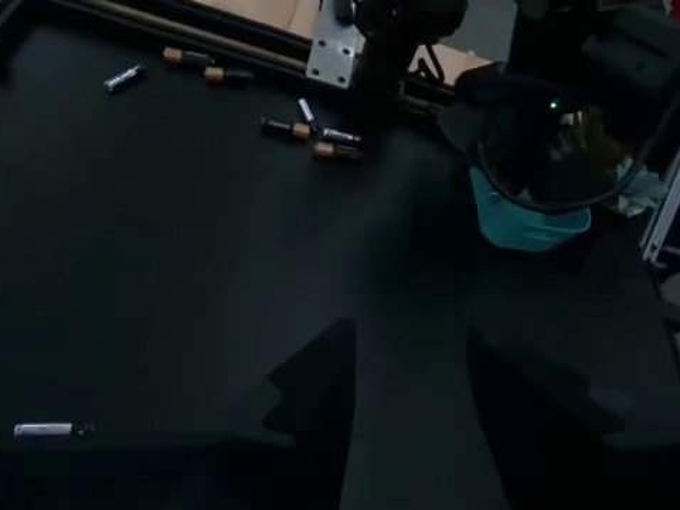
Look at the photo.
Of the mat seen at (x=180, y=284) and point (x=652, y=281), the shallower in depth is the mat seen at (x=180, y=284).
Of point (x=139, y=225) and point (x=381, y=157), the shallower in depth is point (x=139, y=225).
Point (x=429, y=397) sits 15.0 in from the camera.
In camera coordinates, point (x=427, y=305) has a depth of 16.8 in.
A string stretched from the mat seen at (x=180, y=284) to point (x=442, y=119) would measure 10.5 in.
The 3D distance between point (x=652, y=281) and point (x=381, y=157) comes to 13.8 in.
